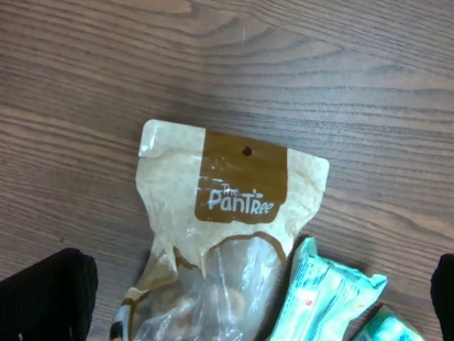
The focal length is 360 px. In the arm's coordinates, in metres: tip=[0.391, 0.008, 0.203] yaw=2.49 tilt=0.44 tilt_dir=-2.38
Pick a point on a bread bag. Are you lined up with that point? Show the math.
Bread bag: pixel (232, 198)
Where the gripper would land: (242, 187)
Gap right in the image ≈ -0.007 m
Gap up in the image ≈ -0.008 m
Image right, in the arm's axes = (cos(yaw), sin(yaw)) = (cos(2.49), sin(2.49)) = (-0.795, 0.606)
Image up, in the arm's axes = (-sin(yaw), cos(yaw)) = (-0.606, -0.795)
Move = gap right × image right + gap up × image up = -0.007 × (-0.795, 0.606) + (-0.008) × (-0.606, -0.795) = (0.010, 0.002) m
Target = tip + move = (0.391, 0.008) + (0.010, 0.002) = (0.401, 0.010) m
Length of the move = √(0.010² + 0.002²) = 0.010 m
Lined up (within 0.02 m)? 0.010 < 0.02, so yes
